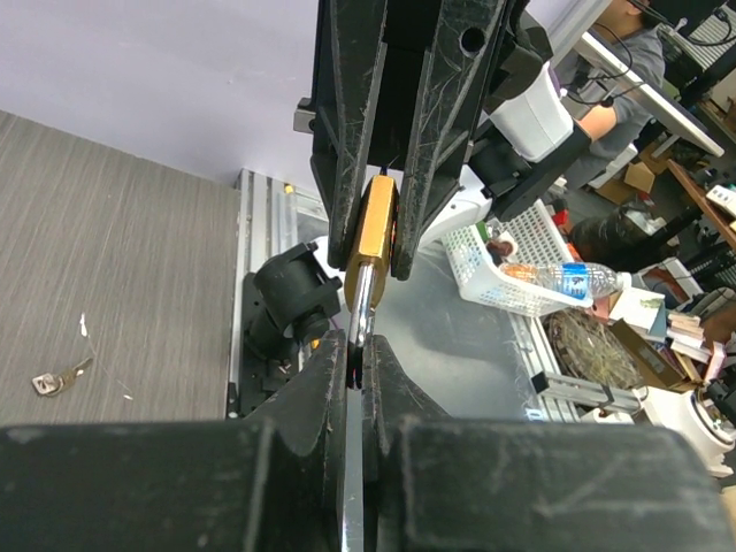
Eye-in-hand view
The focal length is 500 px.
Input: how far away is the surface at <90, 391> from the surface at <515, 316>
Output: 705 millimetres
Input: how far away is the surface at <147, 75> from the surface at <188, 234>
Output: 213 millimetres
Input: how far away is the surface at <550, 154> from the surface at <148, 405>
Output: 468 millimetres
